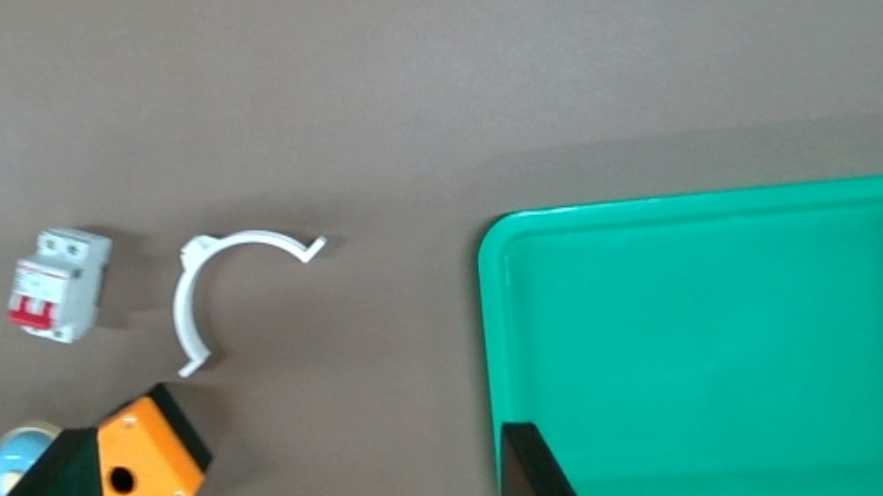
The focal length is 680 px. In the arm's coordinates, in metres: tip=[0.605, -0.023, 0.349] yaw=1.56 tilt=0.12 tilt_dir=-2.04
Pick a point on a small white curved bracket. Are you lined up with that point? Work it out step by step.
Small white curved bracket: pixel (197, 248)
Spot straight below the gripper: (375, 236)
Gap right in the picture ~ -0.135 m
Gap up in the picture ~ -0.006 m
Picture right, in the arm's axes = (cos(yaw), sin(yaw)) = (cos(1.56), sin(1.56)) = (0.011, 1.000)
Picture up, in the arm's axes = (-sin(yaw), cos(yaw)) = (-1.000, 0.011)
Move = gap right * picture right + gap up * picture up = -0.135 * (0.011, 1.000) + (-0.006) * (-1.000, 0.011) = (0.005, -0.135) m
Target = tip + move = (0.605, -0.023) + (0.005, -0.135) = (0.610, -0.158) m
Distance to move = sqrt(0.005**2 + (-0.135)**2) = 0.135 m
Lined up (within 0.02 m)? 0.135 >= 0.02, so no
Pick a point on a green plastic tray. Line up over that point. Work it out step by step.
Green plastic tray: pixel (699, 349)
Spot straight below the gripper: (375, 236)
Gap right in the picture ~ 0.240 m
Gap up in the picture ~ -0.084 m
Picture right, in the arm's axes = (cos(yaw), sin(yaw)) = (cos(1.56), sin(1.56)) = (0.011, 1.000)
Picture up, in the arm's axes = (-sin(yaw), cos(yaw)) = (-1.000, 0.011)
Move = gap right * picture right + gap up * picture up = 0.240 * (0.011, 1.000) + (-0.084) * (-1.000, 0.011) = (0.087, 0.239) m
Target = tip + move = (0.605, -0.023) + (0.087, 0.239) = (0.692, 0.216) m
Distance to move = sqrt(0.087**2 + 0.239**2) = 0.254 m
Lined up before the move (within 0.02 m)? 0.254 >= 0.02, so no
